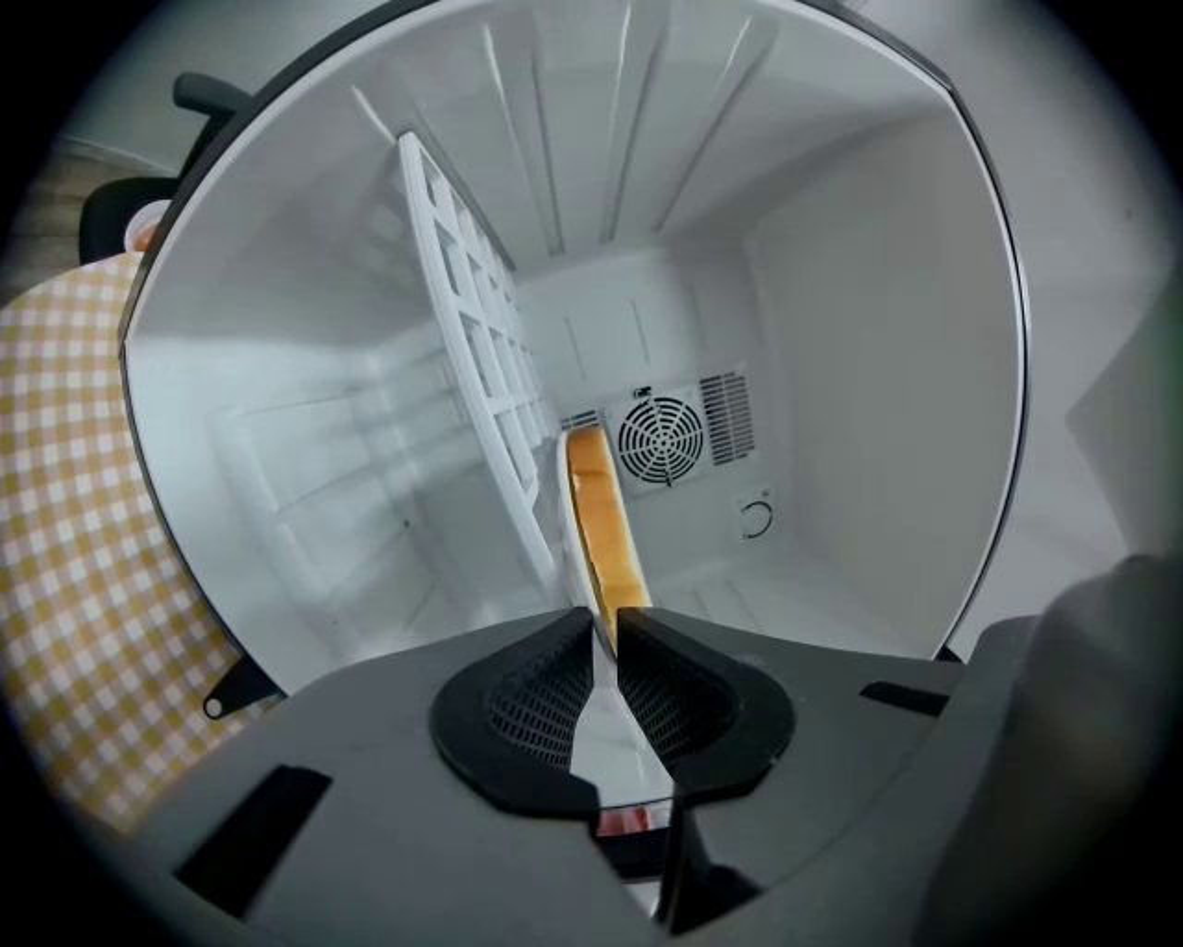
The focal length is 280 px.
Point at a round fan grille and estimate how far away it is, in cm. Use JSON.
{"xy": [658, 442], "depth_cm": 24.7}
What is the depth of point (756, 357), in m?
0.24
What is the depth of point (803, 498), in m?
0.25
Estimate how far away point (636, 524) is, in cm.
28.3
